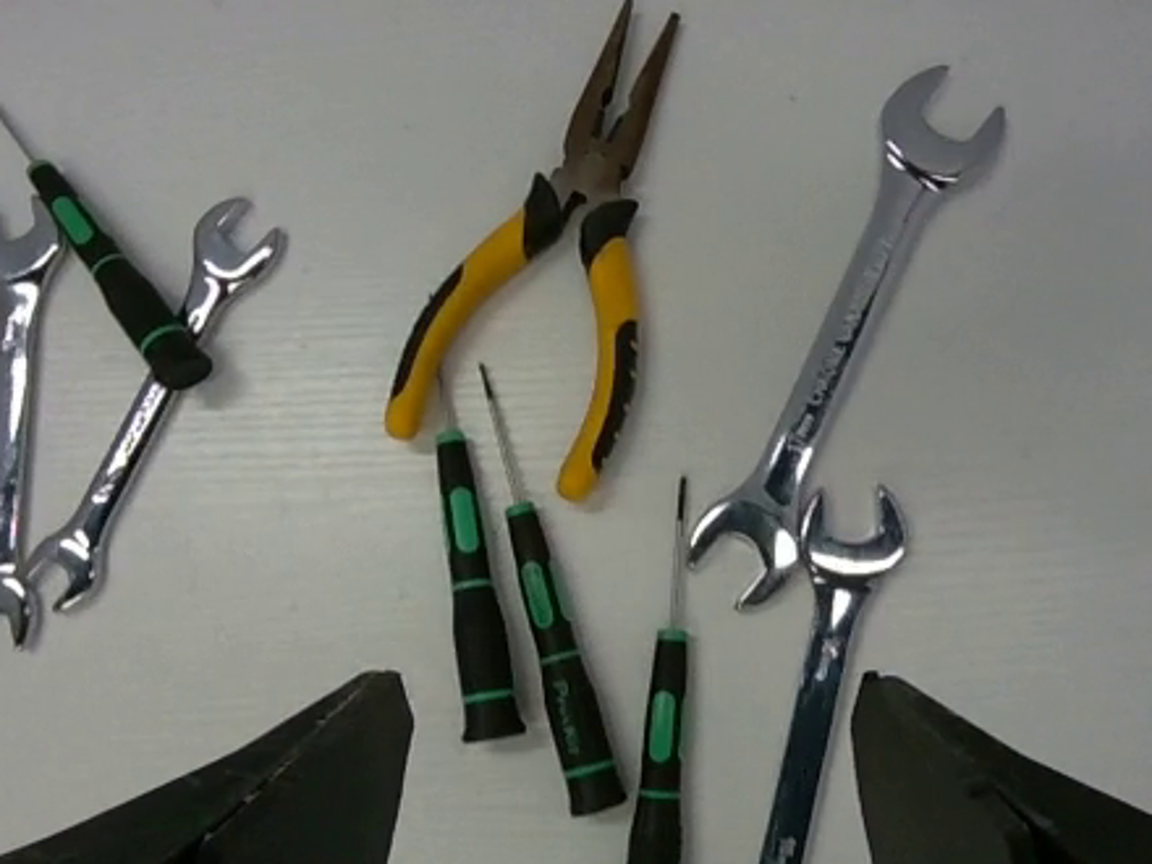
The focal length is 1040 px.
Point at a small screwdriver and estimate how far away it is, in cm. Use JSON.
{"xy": [572, 702], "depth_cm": 30.9}
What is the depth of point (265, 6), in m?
0.349
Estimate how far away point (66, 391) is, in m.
0.345
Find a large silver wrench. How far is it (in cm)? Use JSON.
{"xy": [928, 163], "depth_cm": 32.2}
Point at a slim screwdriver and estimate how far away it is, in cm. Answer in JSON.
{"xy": [653, 839], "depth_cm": 30.4}
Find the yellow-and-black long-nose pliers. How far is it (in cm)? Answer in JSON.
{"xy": [600, 153], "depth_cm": 32.6}
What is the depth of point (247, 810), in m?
0.092
